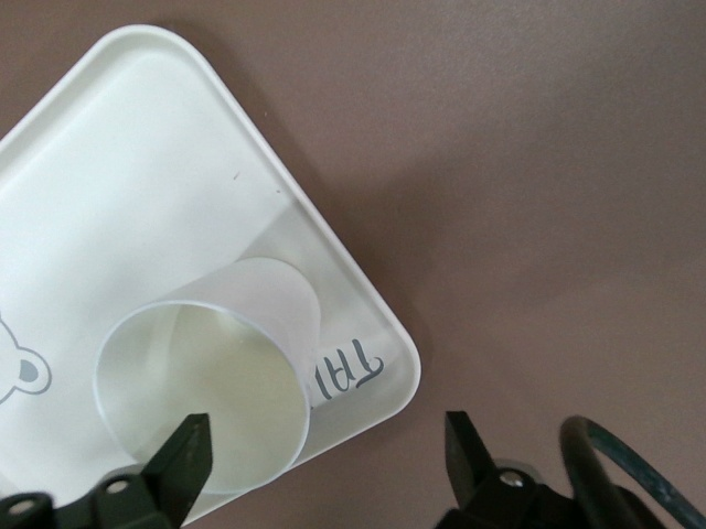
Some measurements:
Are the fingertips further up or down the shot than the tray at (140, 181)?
down
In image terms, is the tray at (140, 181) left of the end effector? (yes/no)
yes
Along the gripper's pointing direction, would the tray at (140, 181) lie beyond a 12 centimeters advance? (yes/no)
no
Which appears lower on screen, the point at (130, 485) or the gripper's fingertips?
the point at (130, 485)
